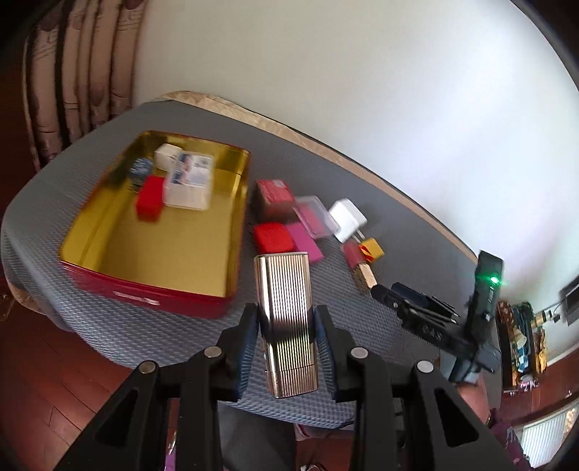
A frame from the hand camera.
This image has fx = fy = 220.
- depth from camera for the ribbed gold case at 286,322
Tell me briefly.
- Depth: 110 millimeters.
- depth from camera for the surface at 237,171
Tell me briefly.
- Depth: 320 millimeters.
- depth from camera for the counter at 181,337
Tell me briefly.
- Depth: 185 millimeters.
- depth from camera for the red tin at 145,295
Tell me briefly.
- Depth: 158 millimeters.
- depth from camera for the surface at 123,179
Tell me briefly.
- Depth: 231 millimeters.
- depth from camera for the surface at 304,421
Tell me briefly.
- Depth: 181 millimeters.
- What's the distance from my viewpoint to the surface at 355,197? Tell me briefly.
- About 438 millimeters from the camera.
